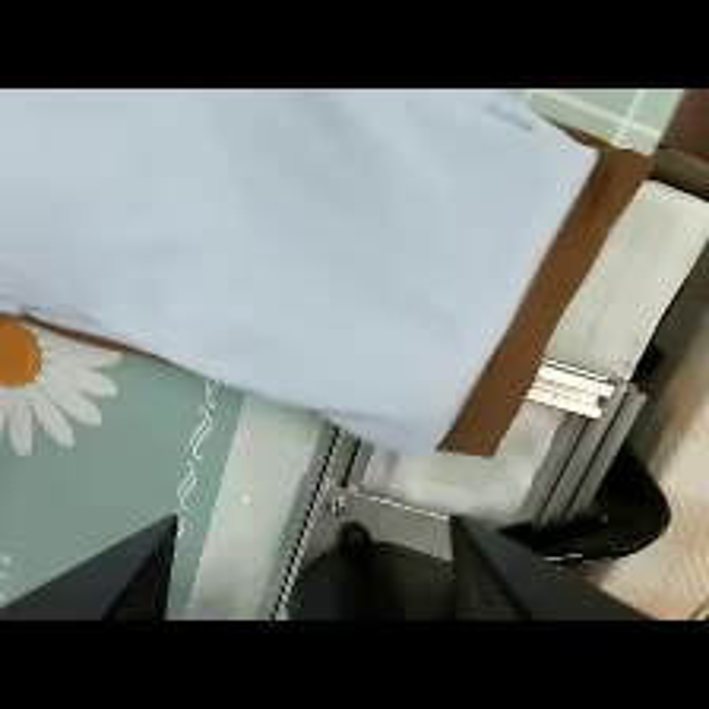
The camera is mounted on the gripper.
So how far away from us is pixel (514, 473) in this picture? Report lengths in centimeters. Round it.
Roughly 46 cm
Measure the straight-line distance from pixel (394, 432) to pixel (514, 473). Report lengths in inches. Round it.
Roughly 4 in
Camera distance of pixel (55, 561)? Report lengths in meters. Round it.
Roughly 0.48 m
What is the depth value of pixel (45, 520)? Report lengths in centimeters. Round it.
Roughly 47 cm
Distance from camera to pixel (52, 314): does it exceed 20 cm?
Yep
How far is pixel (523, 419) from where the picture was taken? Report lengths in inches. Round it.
Roughly 18 in
